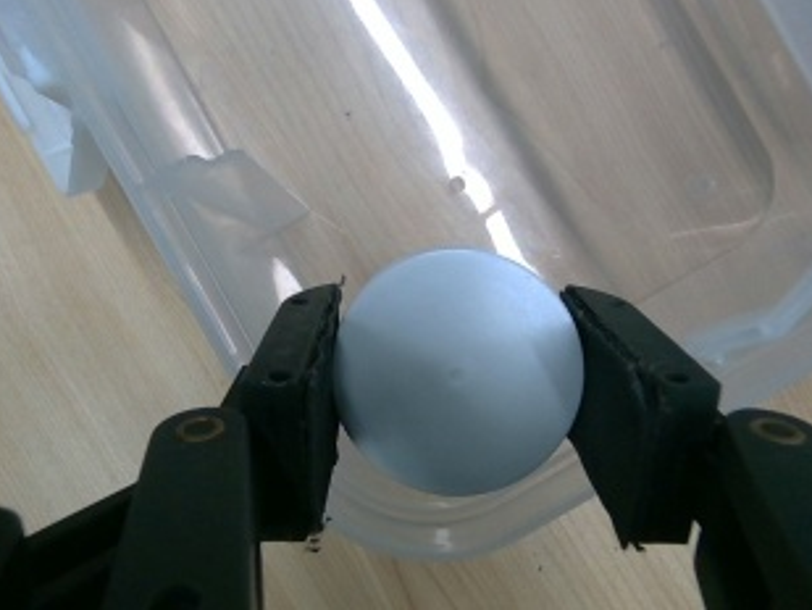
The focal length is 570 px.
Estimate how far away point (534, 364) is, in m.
0.086
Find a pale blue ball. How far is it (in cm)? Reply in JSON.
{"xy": [455, 372], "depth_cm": 8.5}
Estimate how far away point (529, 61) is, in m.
0.213
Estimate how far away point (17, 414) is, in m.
0.218
